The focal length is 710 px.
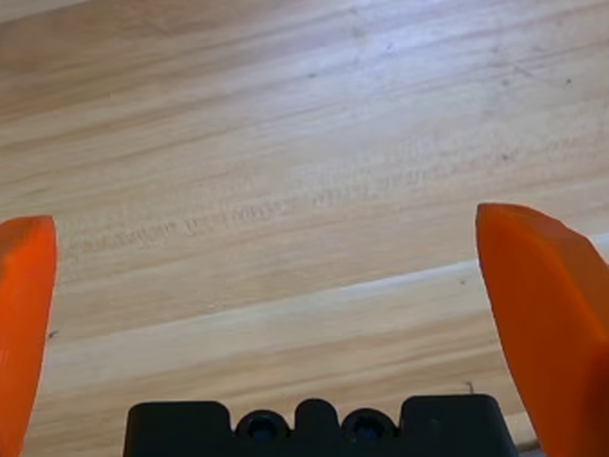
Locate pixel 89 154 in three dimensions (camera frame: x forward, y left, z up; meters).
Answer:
(0.267, 0.083, 0.029)

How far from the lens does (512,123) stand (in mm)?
282

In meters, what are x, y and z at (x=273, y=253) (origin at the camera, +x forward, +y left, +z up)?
(0.298, 0.013, -0.010)

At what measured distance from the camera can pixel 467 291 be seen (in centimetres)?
31.8

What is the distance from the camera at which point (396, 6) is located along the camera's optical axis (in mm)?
255

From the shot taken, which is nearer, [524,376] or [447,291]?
[524,376]

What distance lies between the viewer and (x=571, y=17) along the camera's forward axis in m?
0.264

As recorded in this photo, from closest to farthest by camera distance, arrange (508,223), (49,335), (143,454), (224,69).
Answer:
(143,454)
(508,223)
(224,69)
(49,335)

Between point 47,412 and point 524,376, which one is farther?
point 47,412

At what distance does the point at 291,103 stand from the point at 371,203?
0.054 metres

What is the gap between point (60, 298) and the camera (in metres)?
0.297

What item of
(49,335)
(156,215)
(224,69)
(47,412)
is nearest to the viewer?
(224,69)

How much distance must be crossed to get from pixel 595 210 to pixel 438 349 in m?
0.090

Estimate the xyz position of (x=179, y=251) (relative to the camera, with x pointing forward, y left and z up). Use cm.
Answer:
(29.3, 5.2, -1.0)

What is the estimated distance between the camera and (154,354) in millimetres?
316

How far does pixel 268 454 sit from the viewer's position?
0.248ft

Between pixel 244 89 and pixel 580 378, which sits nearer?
pixel 580 378

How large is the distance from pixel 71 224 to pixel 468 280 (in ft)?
0.556

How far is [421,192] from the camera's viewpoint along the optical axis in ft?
0.957

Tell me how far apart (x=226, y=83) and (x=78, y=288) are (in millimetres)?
109

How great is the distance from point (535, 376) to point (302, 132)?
0.553ft

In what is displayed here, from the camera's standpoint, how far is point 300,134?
0.274m

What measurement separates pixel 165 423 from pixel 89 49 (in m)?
0.201
